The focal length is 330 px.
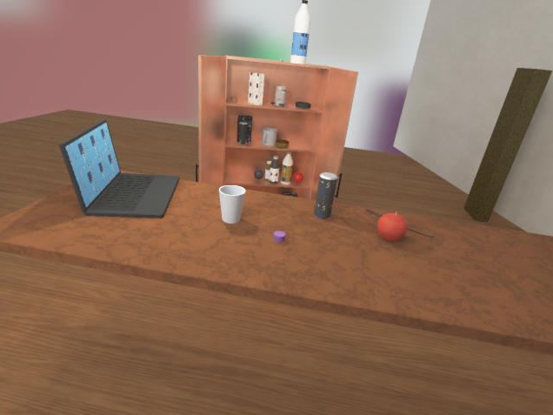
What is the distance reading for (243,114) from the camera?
82.72 inches

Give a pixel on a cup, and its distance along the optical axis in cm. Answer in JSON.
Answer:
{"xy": [231, 203], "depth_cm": 88.4}

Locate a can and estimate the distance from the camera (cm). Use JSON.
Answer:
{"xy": [325, 195], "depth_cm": 96.3}

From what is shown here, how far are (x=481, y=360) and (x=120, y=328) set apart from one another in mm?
1816

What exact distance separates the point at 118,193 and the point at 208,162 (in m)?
0.89

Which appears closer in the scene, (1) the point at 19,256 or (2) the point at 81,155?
(2) the point at 81,155

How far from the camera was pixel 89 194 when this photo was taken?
2.976 ft

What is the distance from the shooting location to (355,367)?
5.089 feet

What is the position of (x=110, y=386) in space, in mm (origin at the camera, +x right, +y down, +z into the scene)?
(-681, 737, 1352)

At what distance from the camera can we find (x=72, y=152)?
0.84 meters

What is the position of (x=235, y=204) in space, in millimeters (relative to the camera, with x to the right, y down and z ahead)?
(-111, -10, 888)

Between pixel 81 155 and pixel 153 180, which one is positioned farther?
pixel 153 180

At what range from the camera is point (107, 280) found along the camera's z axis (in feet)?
6.32

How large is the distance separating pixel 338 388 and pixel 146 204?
1.15 meters

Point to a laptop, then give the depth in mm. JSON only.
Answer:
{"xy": [109, 182], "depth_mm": 1039}

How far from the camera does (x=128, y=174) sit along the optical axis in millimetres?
1137

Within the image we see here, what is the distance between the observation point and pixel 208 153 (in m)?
1.82

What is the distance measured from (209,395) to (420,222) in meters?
1.08

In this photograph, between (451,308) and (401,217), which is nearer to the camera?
(451,308)

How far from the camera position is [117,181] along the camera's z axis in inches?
42.24
